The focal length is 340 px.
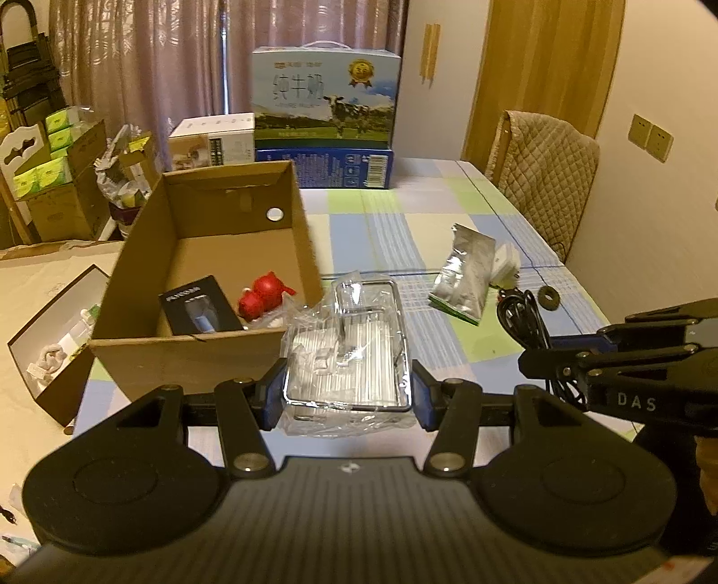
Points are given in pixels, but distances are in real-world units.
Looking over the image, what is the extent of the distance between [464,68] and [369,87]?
456 millimetres

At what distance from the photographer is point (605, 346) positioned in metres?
0.147

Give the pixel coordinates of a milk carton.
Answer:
[326,99]

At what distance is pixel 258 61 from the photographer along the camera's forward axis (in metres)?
0.484

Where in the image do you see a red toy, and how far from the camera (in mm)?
(263,296), 402 mm

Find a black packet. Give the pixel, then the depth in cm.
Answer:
(200, 305), 36.4 cm

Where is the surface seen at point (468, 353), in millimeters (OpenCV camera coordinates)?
(150, 89, 401)

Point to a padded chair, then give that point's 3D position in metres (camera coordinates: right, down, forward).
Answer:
(548,166), at (0.596, -0.353, 0.838)

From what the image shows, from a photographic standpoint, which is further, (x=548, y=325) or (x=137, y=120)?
(x=137, y=120)

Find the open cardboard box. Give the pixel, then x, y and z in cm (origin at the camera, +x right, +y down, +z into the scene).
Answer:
(198,360), at (-12.3, 6.2, 24.7)

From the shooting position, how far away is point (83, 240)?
0.963m

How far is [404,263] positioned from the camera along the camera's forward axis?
20.66 inches

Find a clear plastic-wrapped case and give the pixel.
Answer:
[348, 360]

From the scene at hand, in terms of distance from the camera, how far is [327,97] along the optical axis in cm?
55.4

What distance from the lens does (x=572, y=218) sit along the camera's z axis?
0.951 metres

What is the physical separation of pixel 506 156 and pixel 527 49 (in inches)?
12.97

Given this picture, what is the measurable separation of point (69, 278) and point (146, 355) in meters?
0.929

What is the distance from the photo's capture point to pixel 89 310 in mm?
662

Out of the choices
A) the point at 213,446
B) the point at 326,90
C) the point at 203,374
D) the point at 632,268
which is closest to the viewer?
the point at 203,374

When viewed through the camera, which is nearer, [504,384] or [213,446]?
[213,446]

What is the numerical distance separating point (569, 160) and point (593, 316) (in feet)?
2.070

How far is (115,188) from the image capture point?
0.964 m

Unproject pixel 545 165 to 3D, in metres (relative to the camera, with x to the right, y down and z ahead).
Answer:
(0.582, -0.351, 0.830)
